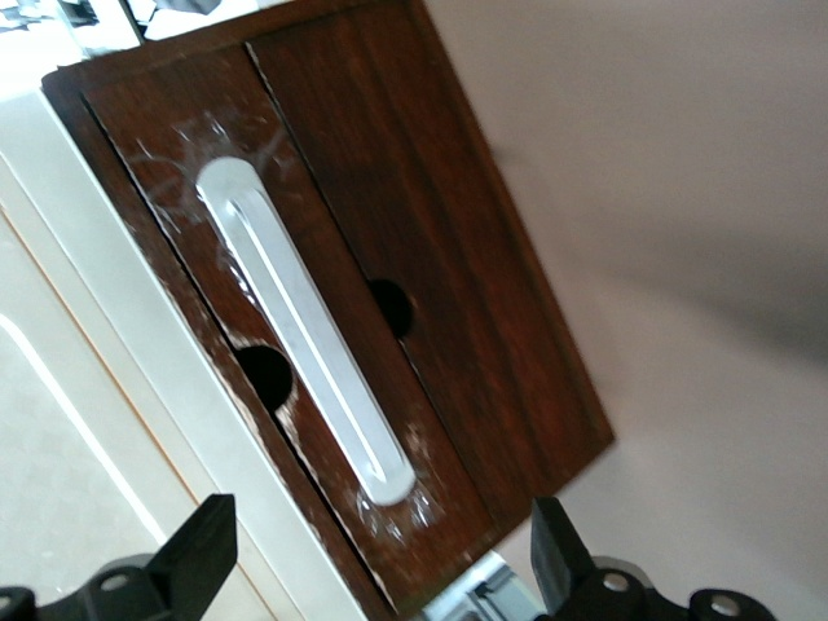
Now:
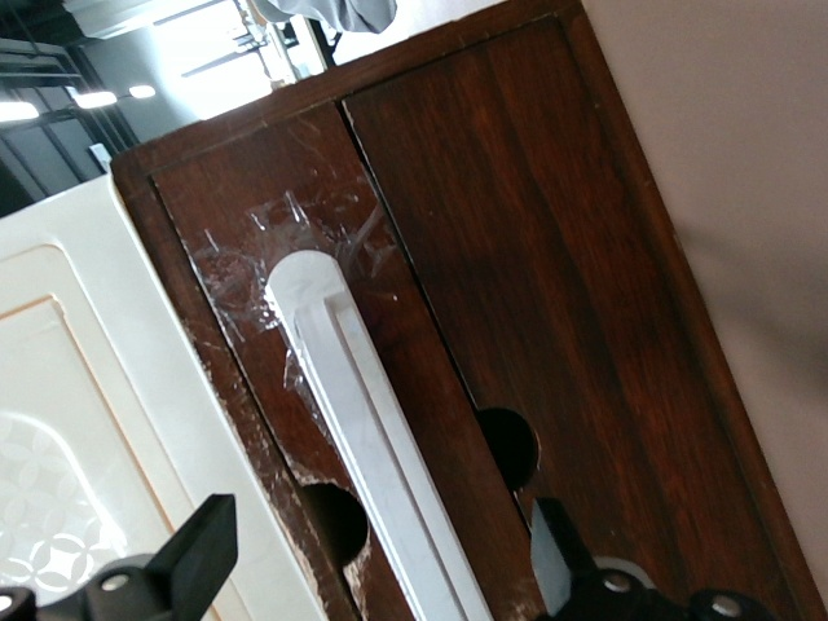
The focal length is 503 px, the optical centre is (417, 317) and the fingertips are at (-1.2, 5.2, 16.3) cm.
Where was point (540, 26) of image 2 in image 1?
[390, 2]
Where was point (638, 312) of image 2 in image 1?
[474, 208]
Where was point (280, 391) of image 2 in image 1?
[213, 271]
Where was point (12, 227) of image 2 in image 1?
out of view
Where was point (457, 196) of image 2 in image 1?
[341, 121]
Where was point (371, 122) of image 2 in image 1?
[272, 61]
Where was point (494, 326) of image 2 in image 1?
[376, 219]
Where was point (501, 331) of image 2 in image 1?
[381, 222]
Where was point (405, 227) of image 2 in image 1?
[304, 143]
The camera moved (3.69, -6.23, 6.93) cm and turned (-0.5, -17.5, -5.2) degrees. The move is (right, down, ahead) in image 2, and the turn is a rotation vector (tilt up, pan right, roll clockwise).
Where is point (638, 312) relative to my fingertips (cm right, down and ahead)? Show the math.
Same point in image 1: (474, 208)
Lens distortion: small
Without the rotation = (474, 208) rotated by (0.5, 17.5, 5.2) degrees = (652, 207)
Disparity in y = 207 - 312 = -105 px
Pixels from centre = 207 - 317 = -110 px
Depth = (focal length × move down - pixels from centre × move ahead) / disparity = (503 × (-6.23) - (-110) × 6.93) / (-105) = (-3133.69 - (-762.3)) / (-105) = -2371.39 / (-105) = 22.6 cm
Right of the camera = (x - centre x) × depth / focal length = (638 - 417) × 22.6 / 503 = 9.9 cm
Down from the camera = (y - centre y) × depth / focal length = (312 - 317) × 22.6 / 503 = -0.2 cm
Offset = (right, down, depth) - fingertips = (9.9, -0.2, 22.6) - (-1.2, 5.2, 16.3) = (11.1, -5.4, 6.3) cm
Between the fingers? no
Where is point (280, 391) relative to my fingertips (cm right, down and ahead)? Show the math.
Same point in image 1: (213, 271)
Lens distortion: small
Without the rotation = (213, 271) rotated by (0.5, 17.5, 5.2) degrees = (381, 260)
Disparity in y = 260 - 391 = -131 px
Pixels from centre = 260 - 317 = -57 px
Depth = (focal length × move down - pixels from centre × move ahead) / disparity = (503 × (-6.23) - (-57) × 6.93) / (-131) = (-3133.69 - (-395.01)) / (-131) = -2738.68 / (-131) = 20.9 cm
Right of the camera = (x - centre x) × depth / focal length = (280 - 417) × 20.9 / 503 = -5.7 cm
Down from the camera = (y - centre y) × depth / focal length = (391 - 317) × 20.9 / 503 = 3.1 cm
Offset = (right, down, depth) - fingertips = (-5.7, 3.1, 20.9) - (-1.2, 5.2, 16.3) = (-4.5, -2.1, 4.6) cm
Between the fingers? no
